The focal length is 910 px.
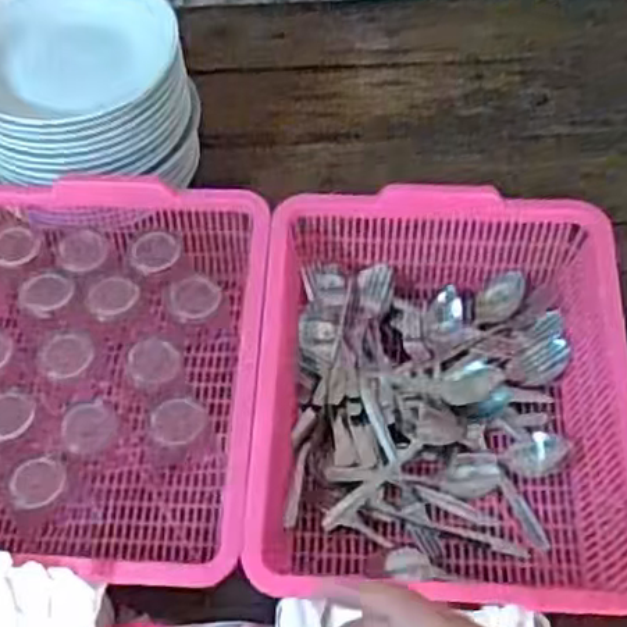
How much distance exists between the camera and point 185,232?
86.2cm

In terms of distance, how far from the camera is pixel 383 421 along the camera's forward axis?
818mm

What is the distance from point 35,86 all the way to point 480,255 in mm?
488

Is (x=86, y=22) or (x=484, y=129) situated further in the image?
(x=484, y=129)

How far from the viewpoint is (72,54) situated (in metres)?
0.944

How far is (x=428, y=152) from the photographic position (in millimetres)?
1097

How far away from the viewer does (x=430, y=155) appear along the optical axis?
1.095 metres

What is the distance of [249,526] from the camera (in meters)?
0.693

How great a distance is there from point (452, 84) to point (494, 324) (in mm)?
378

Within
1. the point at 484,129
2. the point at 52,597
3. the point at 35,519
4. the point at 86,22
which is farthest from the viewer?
the point at 484,129

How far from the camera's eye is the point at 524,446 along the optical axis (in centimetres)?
82.8

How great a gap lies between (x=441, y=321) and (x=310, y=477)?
201 mm

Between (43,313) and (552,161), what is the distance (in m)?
0.621

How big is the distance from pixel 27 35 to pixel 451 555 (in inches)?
25.98

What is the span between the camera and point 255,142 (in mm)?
1084

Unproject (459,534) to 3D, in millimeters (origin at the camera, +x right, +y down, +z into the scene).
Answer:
(126, 191, 779)

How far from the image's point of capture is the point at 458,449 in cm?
81.9

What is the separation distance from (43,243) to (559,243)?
19.20 inches

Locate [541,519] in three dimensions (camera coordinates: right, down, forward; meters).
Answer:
(0.199, 0.180, 0.792)

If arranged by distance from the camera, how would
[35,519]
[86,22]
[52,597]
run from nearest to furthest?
[52,597], [35,519], [86,22]

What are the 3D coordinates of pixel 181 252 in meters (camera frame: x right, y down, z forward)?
(-0.123, -0.056, 0.854)

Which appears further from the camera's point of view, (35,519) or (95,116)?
(95,116)

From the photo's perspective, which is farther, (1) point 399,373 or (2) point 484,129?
(2) point 484,129
